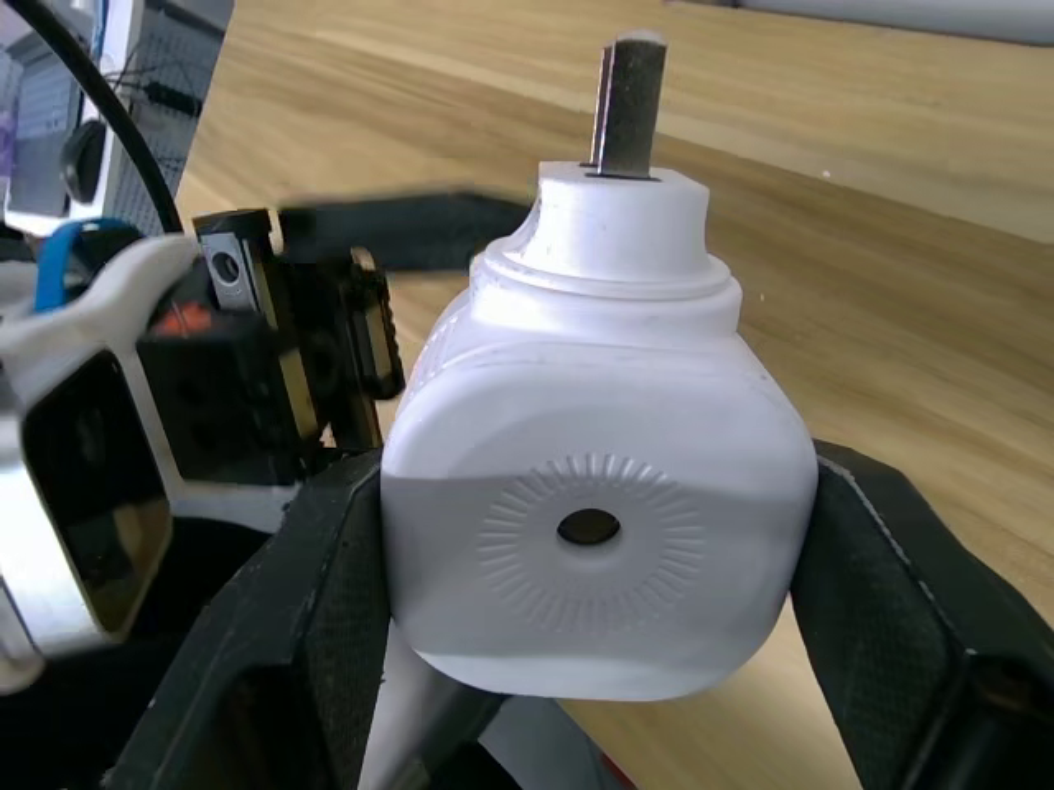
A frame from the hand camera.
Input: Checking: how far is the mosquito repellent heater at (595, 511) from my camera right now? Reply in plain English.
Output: In this image, the depth of the mosquito repellent heater at (595, 511) is roughly 8.4 cm.
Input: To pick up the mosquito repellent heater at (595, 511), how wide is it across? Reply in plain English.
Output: The estimated width of the mosquito repellent heater at (595, 511) is 5.2 cm.
